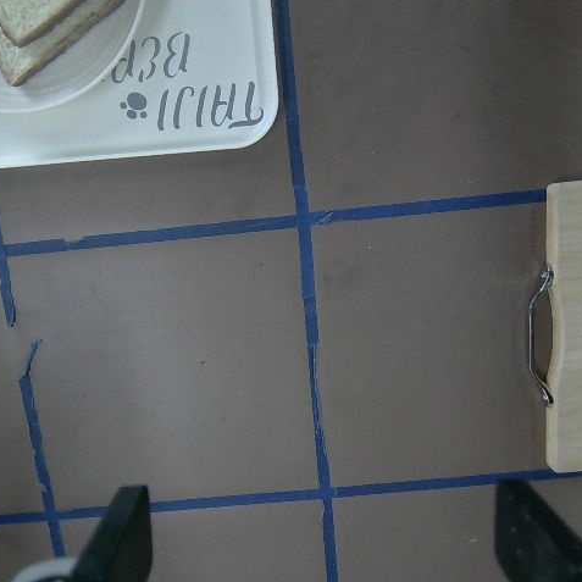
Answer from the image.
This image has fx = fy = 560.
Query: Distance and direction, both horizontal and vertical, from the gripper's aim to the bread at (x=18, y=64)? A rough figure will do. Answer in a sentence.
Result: To line the gripper up with the bread at (x=18, y=64), it should move 197 mm left and 197 mm up.
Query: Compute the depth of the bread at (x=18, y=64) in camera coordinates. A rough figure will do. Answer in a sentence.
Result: The photo places the bread at (x=18, y=64) at a depth of 400 mm.
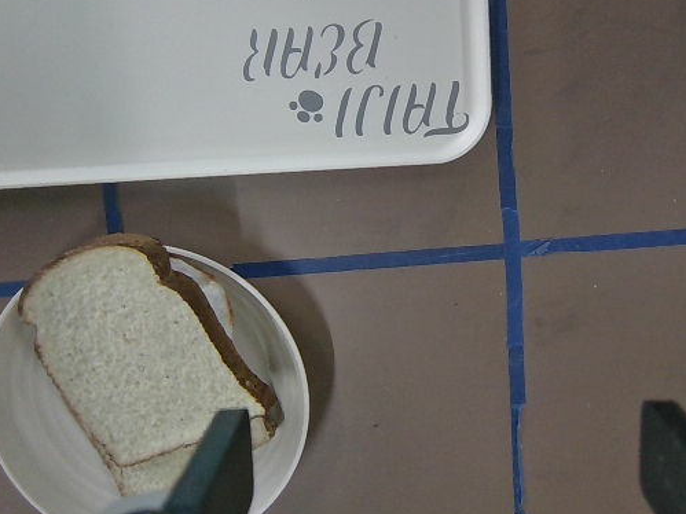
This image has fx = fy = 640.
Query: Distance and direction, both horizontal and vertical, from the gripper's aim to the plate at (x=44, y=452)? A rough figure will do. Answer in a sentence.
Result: To line the gripper up with the plate at (x=44, y=452), it should move 237 mm left and 134 mm down.
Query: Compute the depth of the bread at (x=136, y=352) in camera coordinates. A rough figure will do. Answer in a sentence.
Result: The photo places the bread at (x=136, y=352) at a depth of 369 mm.
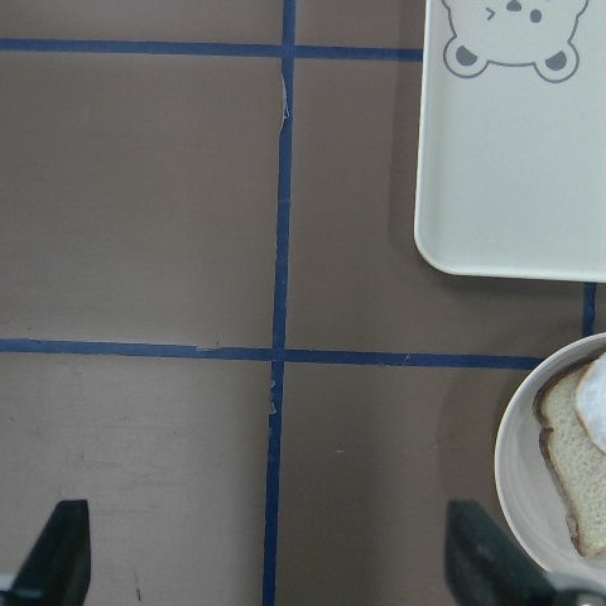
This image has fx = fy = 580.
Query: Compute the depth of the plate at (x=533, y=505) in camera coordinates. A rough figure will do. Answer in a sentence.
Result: The photo places the plate at (x=533, y=505) at a depth of 450 mm.
